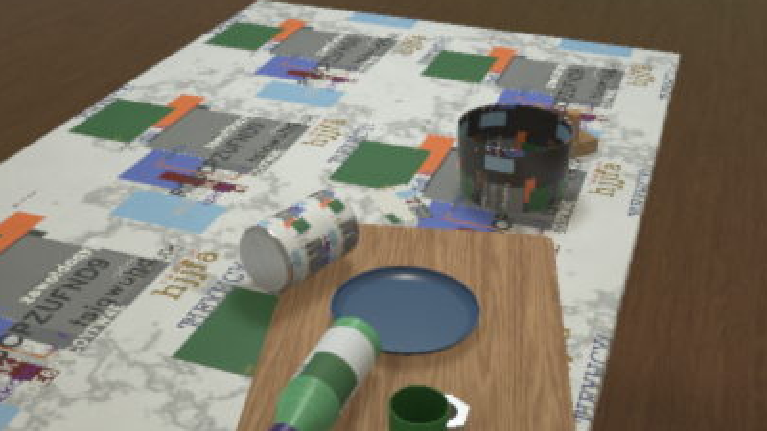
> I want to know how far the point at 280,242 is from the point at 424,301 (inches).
6.1 in
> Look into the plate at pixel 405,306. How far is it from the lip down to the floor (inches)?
0.4 in
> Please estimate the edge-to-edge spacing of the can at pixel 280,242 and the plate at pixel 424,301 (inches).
1.1 in
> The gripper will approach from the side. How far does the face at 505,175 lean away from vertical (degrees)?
3°
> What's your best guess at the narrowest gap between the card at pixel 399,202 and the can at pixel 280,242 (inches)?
3.4 in
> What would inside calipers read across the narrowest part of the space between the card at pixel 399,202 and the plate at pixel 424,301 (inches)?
4.4 in
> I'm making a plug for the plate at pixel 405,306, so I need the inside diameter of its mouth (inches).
5.7 in
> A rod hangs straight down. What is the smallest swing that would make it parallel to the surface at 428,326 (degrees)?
90°
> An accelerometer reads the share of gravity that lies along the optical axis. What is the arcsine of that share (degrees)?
30°
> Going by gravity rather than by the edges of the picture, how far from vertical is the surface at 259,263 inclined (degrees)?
0°
